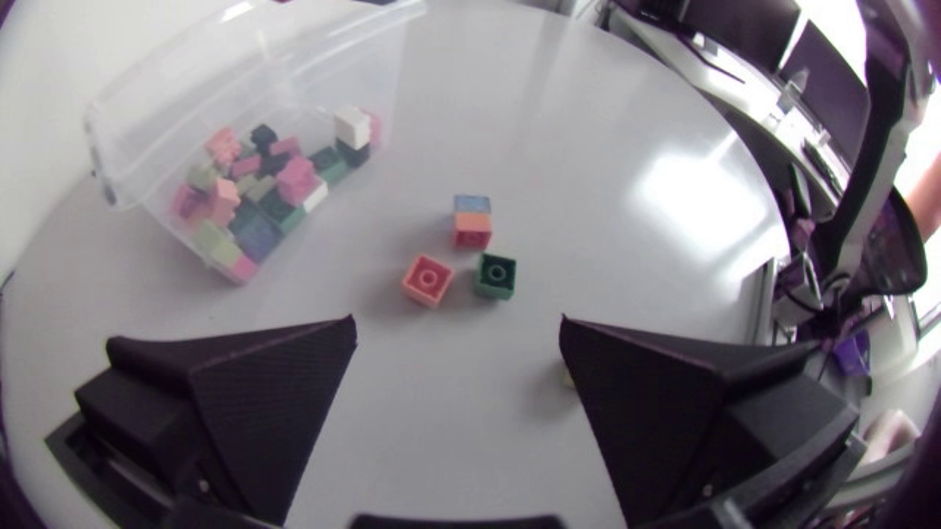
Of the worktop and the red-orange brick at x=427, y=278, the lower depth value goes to the red-orange brick.
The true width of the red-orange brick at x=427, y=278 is 3.5 cm.
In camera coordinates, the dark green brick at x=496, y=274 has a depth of 28.1 cm.
